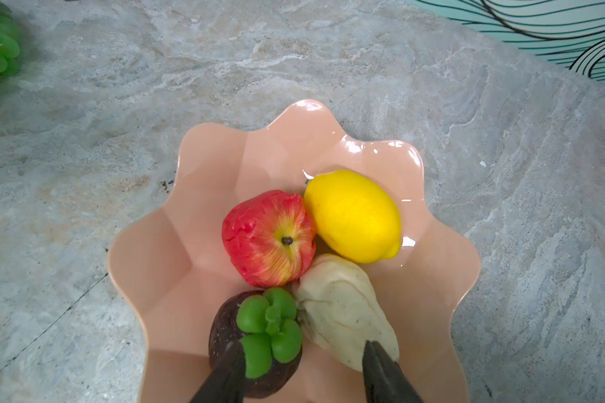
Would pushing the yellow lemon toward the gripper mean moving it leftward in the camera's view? Yes.
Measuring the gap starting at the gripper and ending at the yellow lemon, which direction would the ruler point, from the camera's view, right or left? Right.
